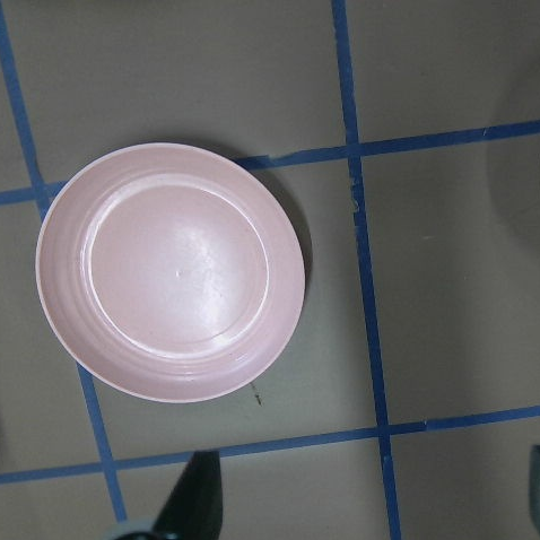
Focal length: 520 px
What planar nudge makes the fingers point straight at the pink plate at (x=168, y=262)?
I'd say 143 mm to the left and 38 mm up.

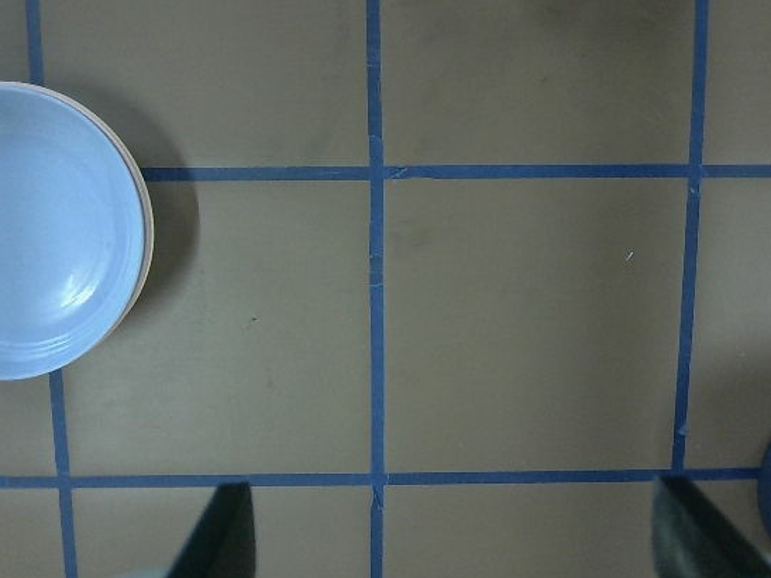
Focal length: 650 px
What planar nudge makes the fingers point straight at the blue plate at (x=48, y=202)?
I'd say 273 mm to the left and 69 mm up.

